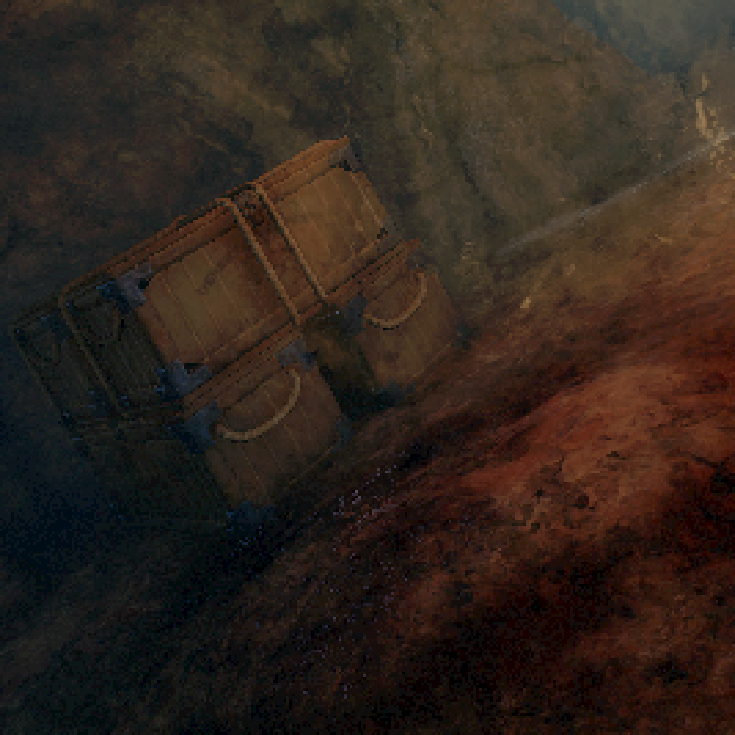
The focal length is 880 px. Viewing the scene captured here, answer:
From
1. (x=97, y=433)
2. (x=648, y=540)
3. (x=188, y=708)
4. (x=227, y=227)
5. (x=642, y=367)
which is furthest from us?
(x=97, y=433)

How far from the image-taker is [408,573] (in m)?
3.71

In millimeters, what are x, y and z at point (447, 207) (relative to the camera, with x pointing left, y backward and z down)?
(-892, -10052, -1879)

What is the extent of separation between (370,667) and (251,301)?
8.49 feet

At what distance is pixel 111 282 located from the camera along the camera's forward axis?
193 inches

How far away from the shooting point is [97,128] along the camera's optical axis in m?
8.75

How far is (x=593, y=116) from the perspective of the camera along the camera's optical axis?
8869 mm

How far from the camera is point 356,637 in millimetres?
3562

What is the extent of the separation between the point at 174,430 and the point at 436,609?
2.26m

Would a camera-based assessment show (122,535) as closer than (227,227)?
No

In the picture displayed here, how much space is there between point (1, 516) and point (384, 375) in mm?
3695

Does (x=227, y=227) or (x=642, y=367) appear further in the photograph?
(x=227, y=227)

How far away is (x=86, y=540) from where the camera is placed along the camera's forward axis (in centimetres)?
679

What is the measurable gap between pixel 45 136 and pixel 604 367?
6424 mm

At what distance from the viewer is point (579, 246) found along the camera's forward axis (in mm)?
7181

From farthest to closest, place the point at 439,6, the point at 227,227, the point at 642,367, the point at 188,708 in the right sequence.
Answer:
the point at 439,6 → the point at 227,227 → the point at 642,367 → the point at 188,708

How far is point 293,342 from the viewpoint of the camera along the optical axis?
557cm

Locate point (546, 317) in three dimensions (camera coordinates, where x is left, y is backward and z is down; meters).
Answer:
(-1.16, -6.01, -0.38)

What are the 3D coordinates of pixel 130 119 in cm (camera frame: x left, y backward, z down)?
(253, -887, -264)

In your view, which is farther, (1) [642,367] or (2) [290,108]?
(2) [290,108]

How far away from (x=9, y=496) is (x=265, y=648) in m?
4.60

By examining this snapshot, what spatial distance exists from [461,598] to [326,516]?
135 centimetres

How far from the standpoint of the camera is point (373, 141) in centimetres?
976
